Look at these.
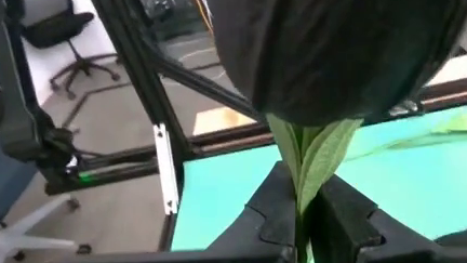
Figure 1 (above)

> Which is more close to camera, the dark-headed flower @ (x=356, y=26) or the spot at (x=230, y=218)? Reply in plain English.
Of the dark-headed flower @ (x=356, y=26) and the spot at (x=230, y=218), the one in front from the camera's view is the dark-headed flower @ (x=356, y=26).
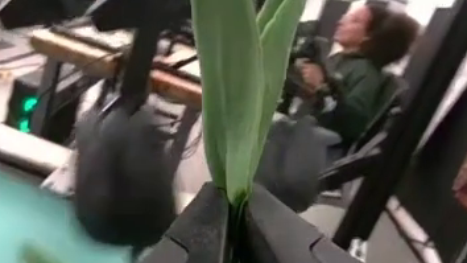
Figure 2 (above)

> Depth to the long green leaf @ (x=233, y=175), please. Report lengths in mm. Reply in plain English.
The depth of the long green leaf @ (x=233, y=175) is 105 millimetres.
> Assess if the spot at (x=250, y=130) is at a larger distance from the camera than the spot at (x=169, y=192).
no
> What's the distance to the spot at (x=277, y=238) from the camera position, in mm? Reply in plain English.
The depth at the spot at (x=277, y=238) is 74 millimetres.
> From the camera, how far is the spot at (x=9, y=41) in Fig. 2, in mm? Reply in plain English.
In camera coordinates, the spot at (x=9, y=41) in Fig. 2 has a depth of 4216 millimetres.
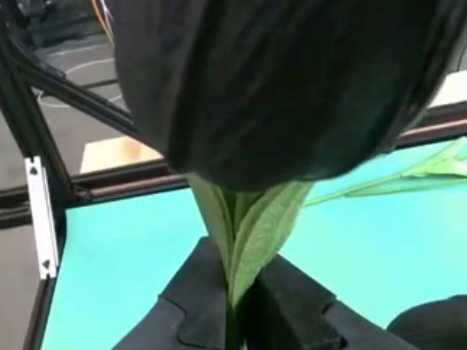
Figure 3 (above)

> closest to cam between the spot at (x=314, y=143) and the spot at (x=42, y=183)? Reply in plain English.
Between the spot at (x=314, y=143) and the spot at (x=42, y=183), the one closer to the camera is the spot at (x=314, y=143).
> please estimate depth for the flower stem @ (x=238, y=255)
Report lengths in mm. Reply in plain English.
The flower stem @ (x=238, y=255) appears at a camera distance of 84 millimetres.
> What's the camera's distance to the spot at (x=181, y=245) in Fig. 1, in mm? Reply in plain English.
In camera coordinates, the spot at (x=181, y=245) in Fig. 1 has a depth of 539 millimetres.
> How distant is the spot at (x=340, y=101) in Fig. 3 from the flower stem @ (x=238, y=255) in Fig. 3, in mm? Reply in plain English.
The spot at (x=340, y=101) in Fig. 3 lies at a distance from the flower stem @ (x=238, y=255) in Fig. 3 of about 33 millimetres.
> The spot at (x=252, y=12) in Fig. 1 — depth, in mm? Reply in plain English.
The depth at the spot at (x=252, y=12) in Fig. 1 is 64 millimetres.
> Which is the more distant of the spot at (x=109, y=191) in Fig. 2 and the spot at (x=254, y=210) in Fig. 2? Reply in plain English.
Of the spot at (x=109, y=191) in Fig. 2 and the spot at (x=254, y=210) in Fig. 2, the more remote from the camera is the spot at (x=109, y=191) in Fig. 2.
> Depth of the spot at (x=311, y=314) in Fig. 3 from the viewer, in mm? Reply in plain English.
The spot at (x=311, y=314) in Fig. 3 appears at a camera distance of 70 millimetres.
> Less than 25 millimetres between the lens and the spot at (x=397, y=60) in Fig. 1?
no
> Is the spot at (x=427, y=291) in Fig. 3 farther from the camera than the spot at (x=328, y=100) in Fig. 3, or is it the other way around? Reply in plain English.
Of the two, the spot at (x=427, y=291) in Fig. 3 and the spot at (x=328, y=100) in Fig. 3, the farther is the spot at (x=427, y=291) in Fig. 3.
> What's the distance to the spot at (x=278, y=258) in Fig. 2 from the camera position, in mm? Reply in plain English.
Relative to the camera, the spot at (x=278, y=258) in Fig. 2 sits at a depth of 68 millimetres.
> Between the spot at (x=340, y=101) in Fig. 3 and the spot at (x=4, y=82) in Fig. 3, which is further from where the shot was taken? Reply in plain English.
Ranking the spot at (x=4, y=82) in Fig. 3 and the spot at (x=340, y=101) in Fig. 3 by depth, the farther comes out as the spot at (x=4, y=82) in Fig. 3.
